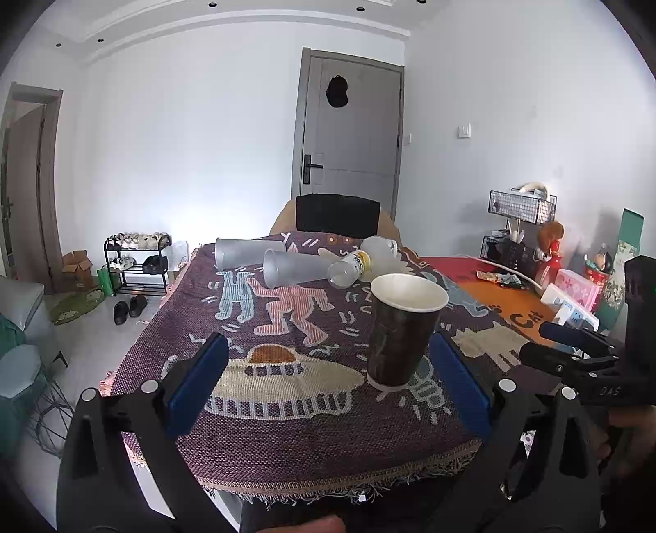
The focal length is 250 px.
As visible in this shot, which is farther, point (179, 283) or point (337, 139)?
point (337, 139)

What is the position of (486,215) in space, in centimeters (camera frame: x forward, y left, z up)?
(106.5, -79.2, 23.7)

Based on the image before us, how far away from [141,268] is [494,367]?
2.380 meters

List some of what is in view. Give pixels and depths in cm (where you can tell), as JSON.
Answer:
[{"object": "dark paper cup", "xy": [400, 330], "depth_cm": 23.9}, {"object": "small bottle", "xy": [349, 271], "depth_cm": 54.4}, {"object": "chair", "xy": [336, 215], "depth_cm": 91.4}, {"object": "wire rack", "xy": [521, 209]}, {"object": "patterned purple cloth", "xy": [287, 427], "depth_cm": 22.6}, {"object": "clear jug", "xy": [379, 248]}]

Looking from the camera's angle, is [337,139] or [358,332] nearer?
[358,332]

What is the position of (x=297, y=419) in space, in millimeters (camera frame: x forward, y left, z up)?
(236, 34, -170)

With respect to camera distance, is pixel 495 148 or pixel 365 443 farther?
pixel 495 148

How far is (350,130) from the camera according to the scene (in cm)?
180.6

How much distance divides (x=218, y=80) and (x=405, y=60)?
5.256 feet

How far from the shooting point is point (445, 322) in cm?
44.2

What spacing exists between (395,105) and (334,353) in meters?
2.128

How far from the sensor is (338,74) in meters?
1.608

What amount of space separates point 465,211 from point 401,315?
4.127ft

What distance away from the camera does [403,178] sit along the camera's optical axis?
1927 mm

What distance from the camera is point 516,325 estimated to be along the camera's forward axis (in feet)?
1.417

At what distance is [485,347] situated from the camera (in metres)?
0.357

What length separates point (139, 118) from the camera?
1400 millimetres

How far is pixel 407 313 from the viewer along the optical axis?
0.228 m
